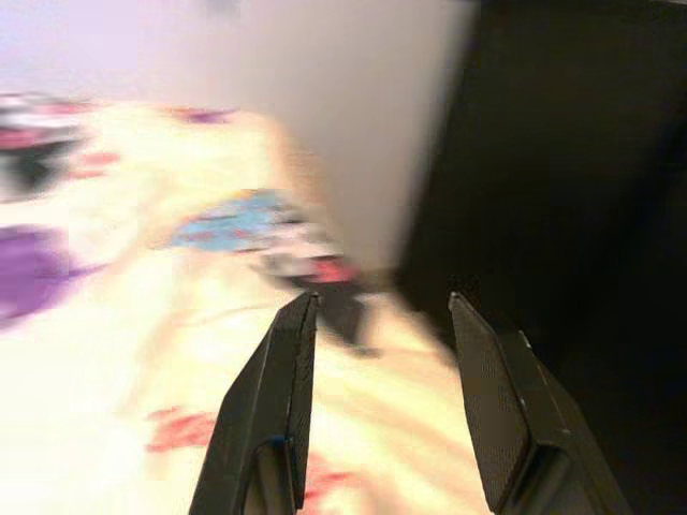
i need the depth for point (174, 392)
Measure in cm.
30.5
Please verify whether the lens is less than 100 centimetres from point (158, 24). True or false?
true
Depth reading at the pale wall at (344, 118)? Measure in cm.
90.6
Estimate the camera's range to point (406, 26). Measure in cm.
86.8
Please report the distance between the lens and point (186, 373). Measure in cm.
31.9
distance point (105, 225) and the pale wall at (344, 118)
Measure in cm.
58.4
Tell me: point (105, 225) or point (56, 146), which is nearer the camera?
point (105, 225)
